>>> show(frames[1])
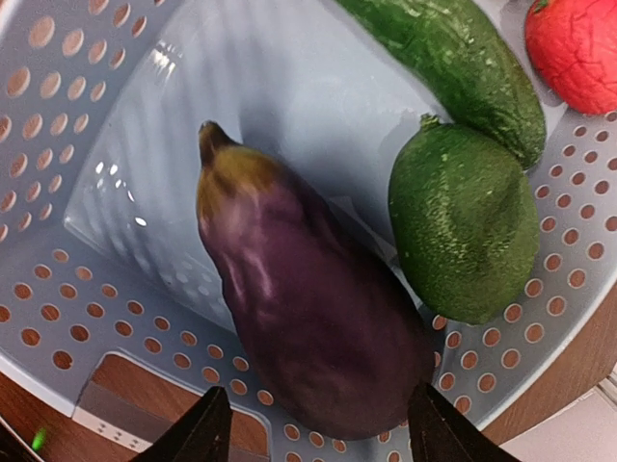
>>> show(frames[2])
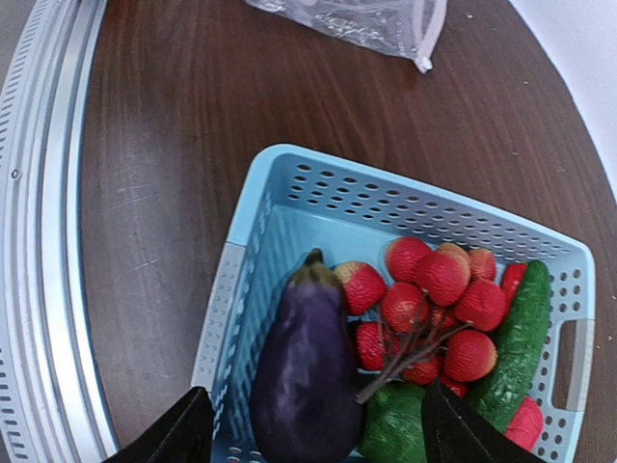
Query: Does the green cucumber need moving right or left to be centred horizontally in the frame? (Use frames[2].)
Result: left
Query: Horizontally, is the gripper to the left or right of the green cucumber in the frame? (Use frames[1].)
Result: left
